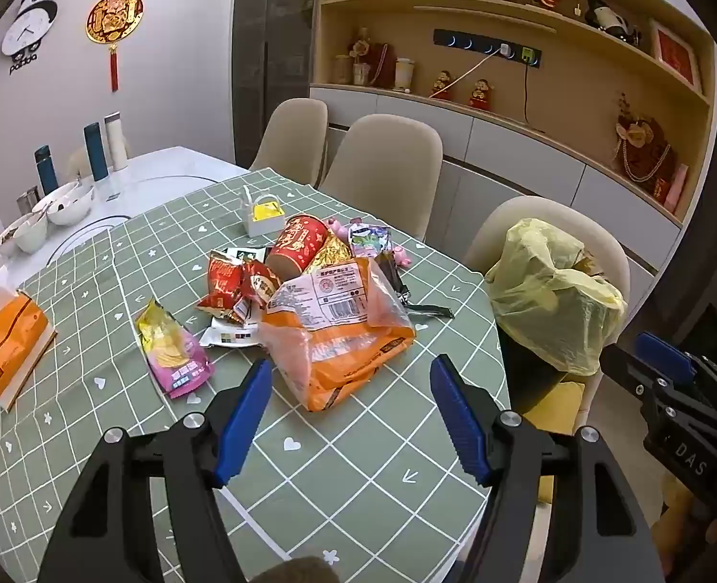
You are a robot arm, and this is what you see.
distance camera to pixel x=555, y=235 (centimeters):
41.0
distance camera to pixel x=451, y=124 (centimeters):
90.7
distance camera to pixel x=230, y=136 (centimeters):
181.9
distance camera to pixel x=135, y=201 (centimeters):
55.1
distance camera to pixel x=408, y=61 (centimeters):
105.0
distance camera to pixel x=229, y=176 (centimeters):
65.6
